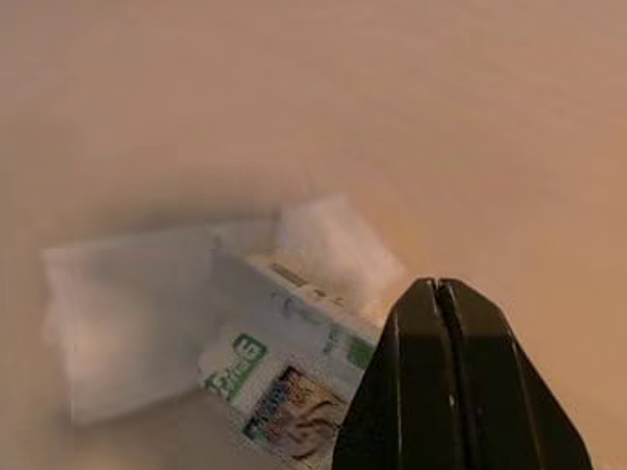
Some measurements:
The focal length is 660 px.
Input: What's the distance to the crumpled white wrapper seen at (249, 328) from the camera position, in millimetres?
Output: 193
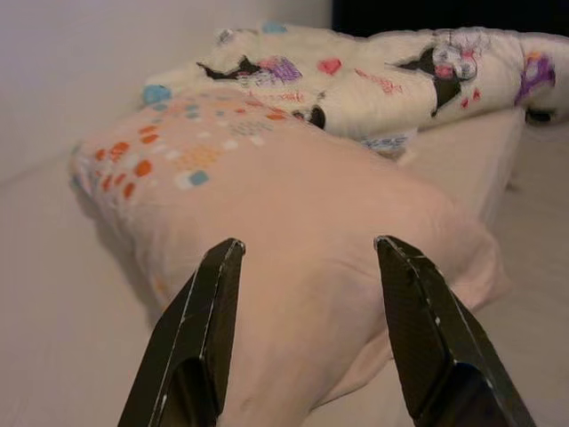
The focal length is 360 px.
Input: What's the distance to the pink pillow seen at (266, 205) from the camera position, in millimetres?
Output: 399
